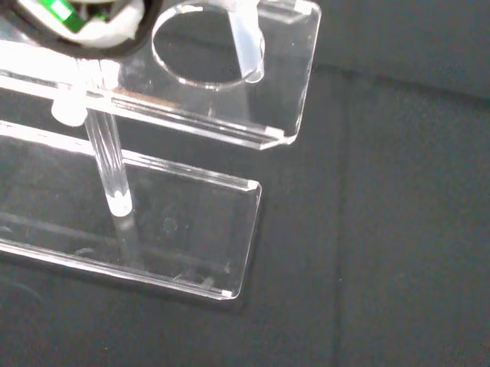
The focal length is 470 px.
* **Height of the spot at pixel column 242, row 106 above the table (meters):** 0.186
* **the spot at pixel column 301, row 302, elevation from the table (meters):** 0.000
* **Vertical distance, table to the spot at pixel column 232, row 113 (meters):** 0.185
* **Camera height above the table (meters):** 0.327
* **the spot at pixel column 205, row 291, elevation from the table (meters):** 0.000
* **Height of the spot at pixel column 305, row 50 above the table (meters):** 0.186
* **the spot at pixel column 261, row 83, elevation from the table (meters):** 0.186
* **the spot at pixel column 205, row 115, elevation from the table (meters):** 0.184
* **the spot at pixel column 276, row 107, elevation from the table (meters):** 0.186
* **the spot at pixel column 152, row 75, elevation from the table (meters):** 0.185
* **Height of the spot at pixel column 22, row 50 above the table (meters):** 0.184
